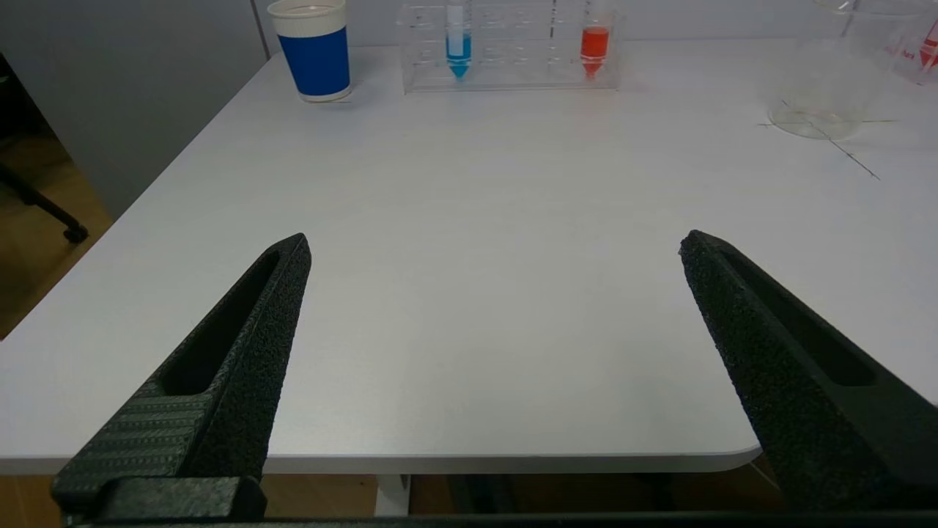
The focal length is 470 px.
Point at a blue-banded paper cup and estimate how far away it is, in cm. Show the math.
Location: (304, 41)
Edges: (284, 52), (348, 48)
Apparent size = √((348 - 284)² + (52 - 48)²) = 64 px
Physical size ≈ 6.5 cm
Depth = focal length · physical size / apparent size = 470 · 6.5 / 64 = 47.7 cm
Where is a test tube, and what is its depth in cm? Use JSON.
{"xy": [454, 52], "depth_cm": 51.8}
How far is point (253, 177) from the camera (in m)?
0.40
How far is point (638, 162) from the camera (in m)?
0.40
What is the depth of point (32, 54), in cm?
75.2
